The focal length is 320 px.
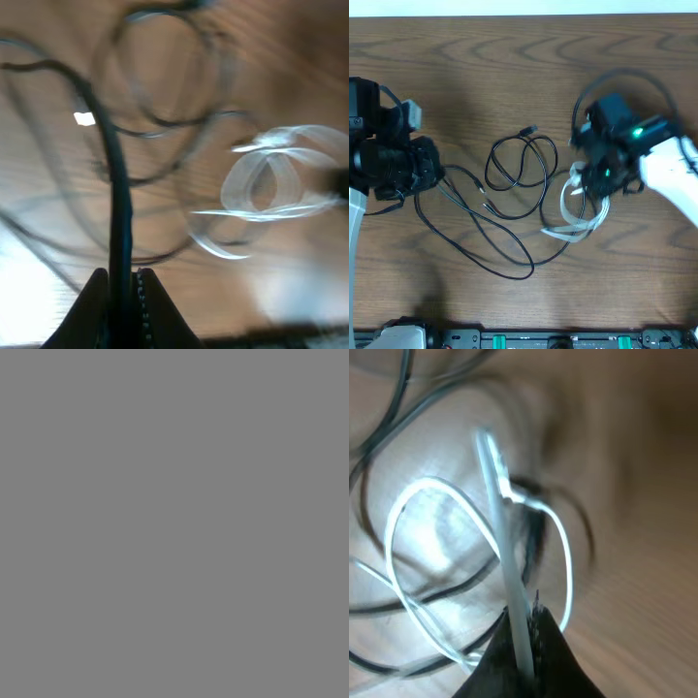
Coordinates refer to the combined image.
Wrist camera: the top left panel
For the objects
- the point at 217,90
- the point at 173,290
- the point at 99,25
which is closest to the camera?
the point at 99,25

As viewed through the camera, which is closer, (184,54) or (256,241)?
(184,54)

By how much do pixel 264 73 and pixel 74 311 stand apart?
40.0cm

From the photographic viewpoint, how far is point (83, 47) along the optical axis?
291mm

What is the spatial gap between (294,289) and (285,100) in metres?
0.307

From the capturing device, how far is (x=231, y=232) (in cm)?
44.5

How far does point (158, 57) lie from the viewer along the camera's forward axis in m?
0.333

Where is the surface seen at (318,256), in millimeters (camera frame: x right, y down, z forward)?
(232, 135, 557)

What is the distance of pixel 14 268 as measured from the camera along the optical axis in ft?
0.991

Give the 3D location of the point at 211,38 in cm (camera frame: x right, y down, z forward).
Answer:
(4.0, -15.2, 36.1)

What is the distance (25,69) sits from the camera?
0.268 meters

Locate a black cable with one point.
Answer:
(119,195)

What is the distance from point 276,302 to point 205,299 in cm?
14.8

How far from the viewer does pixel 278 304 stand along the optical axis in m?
0.535

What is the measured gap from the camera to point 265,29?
1.303ft

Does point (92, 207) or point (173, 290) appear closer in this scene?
point (92, 207)

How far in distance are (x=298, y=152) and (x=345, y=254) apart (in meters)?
0.240

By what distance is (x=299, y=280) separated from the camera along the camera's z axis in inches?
21.54
